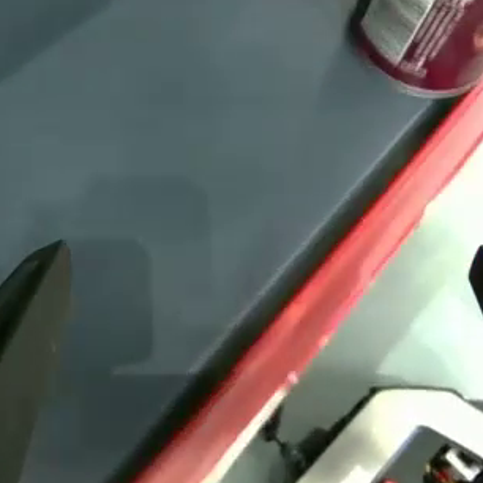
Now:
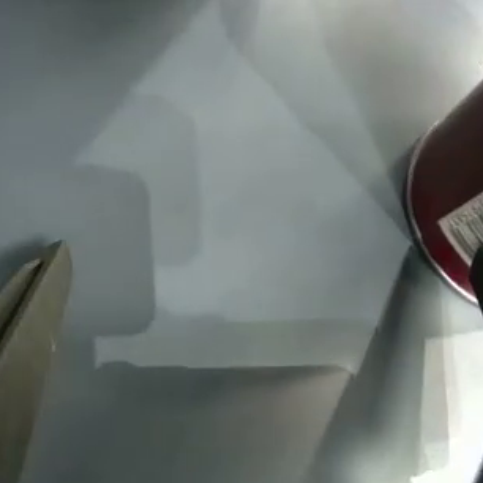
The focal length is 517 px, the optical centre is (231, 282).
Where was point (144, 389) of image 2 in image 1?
[215, 51]
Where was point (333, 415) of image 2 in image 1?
[323, 84]
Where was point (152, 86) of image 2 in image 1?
out of view
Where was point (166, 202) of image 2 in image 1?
out of view
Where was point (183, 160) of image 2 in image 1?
out of view
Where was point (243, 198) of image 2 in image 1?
out of view
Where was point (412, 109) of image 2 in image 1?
out of view
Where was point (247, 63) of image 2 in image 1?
out of view
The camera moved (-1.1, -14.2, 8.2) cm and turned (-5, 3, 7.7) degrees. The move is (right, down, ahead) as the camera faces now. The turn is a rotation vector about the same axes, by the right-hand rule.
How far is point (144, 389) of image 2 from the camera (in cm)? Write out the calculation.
Same point in image 1: (215, 51)
Lens distortion: small
With the camera's turn undone = (215, 51) rotated by (5, -3, -7.7) degrees = (151, 0)
Parallax in y = 0 - 389 = -389 px
Pixels from centre = 0 - 282 = -282 px
Depth = (focal length * move down - pixels from centre * move ahead) / parallax = (517 * (-14.2) - (-282) * 8.2) / (-389) = (-7341.4 - (-2312.4)) / (-389) = -5029 / (-389) = 12.9 cm
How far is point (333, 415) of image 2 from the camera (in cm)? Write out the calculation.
Same point in image 1: (323, 84)
Lens distortion: small
With the camera's turn undone = (323, 84) rotated by (5, -3, -7.7) degrees = (267, 23)
Parallax in y = 23 - 415 = -392 px
Pixels from centre = 23 - 282 = -259 px
Depth = (focal length * move down - pixels from centre * move ahead) / parallax = (517 * (-14.2) - (-259) * 8.2) / (-392) = (-7341.4 - (-2123.8)) / (-392) = -5217.6 / (-392) = 13.3 cm
